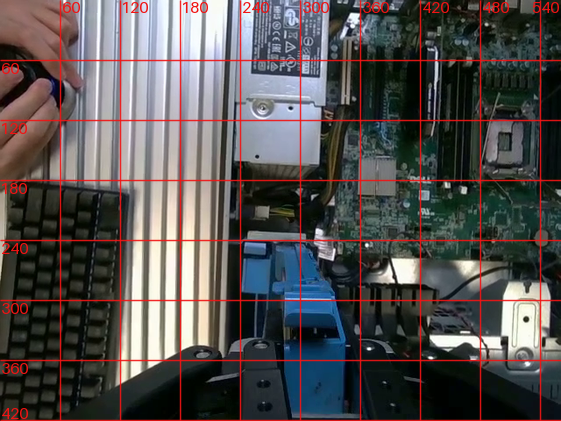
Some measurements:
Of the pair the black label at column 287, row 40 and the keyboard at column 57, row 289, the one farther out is the keyboard.
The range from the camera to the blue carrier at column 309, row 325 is 119mm.
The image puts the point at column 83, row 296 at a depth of 383mm.
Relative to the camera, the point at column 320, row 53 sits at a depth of 252mm.
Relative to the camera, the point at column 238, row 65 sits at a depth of 250mm.
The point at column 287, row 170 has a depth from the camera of 280mm.
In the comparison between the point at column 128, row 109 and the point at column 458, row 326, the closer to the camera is the point at column 458, row 326.
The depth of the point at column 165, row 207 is 420mm.
